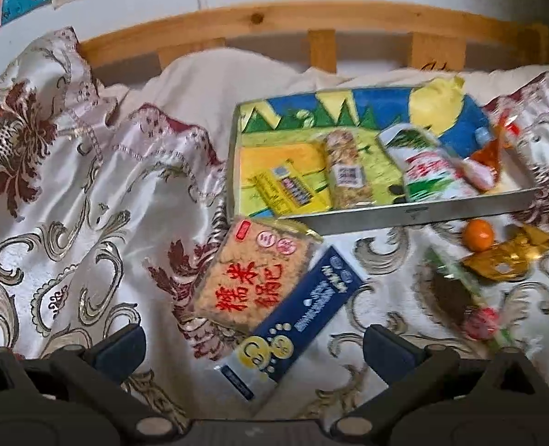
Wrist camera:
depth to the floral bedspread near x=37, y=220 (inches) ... 12.1
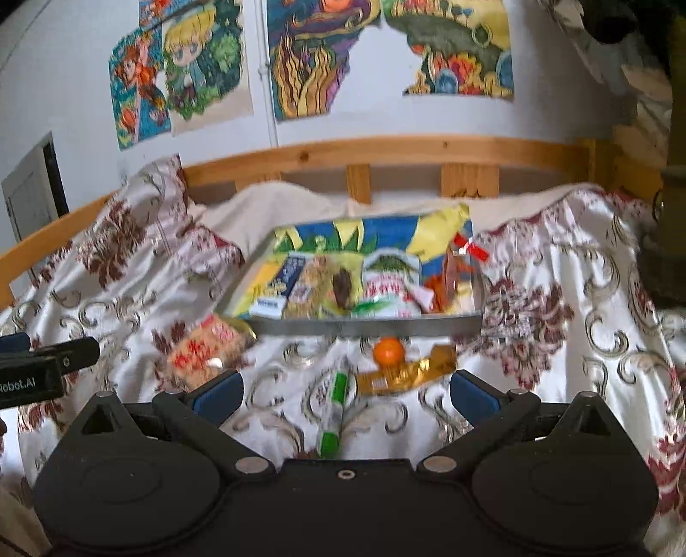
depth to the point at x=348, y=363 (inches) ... 13.7
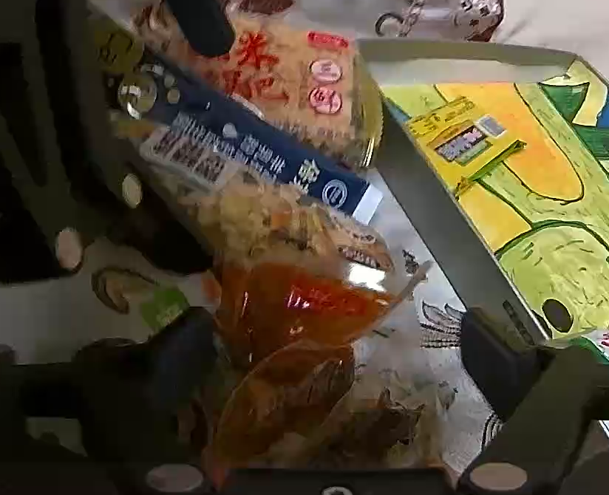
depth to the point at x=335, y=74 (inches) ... 10.3
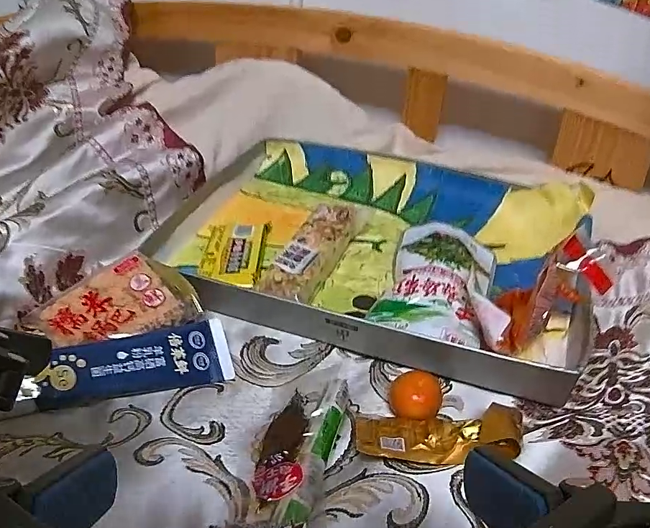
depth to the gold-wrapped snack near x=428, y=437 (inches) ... 11.5
